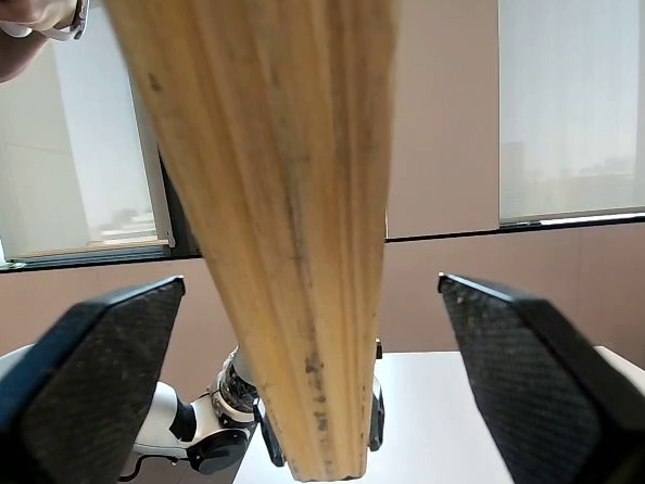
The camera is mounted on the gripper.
<question>Estimate depth: the spot at (522, 481). Use centimetres. Tell me briefly.</question>
<answer>Depth: 6.7 cm.</answer>
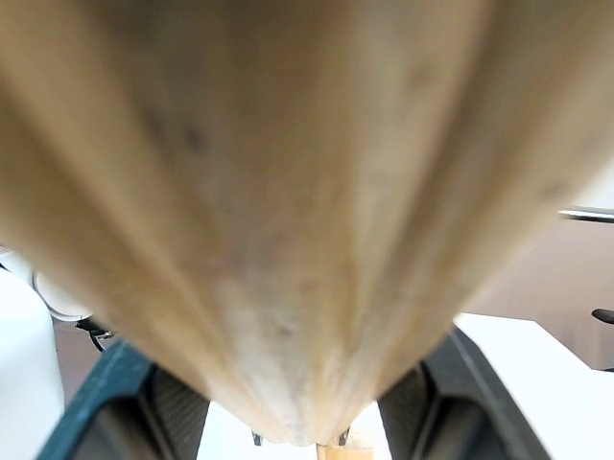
<question>Estimate depth: the spot at (399, 161). Use centimetres. Tell me briefly.</question>
<answer>Depth: 4.6 cm.</answer>
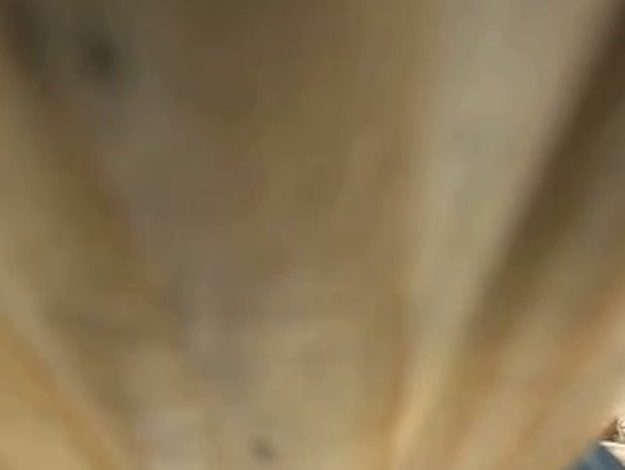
<question>Estimate depth: the spot at (482, 299). Use centimetres. Tell me briefly.</question>
<answer>Depth: 5.2 cm.</answer>
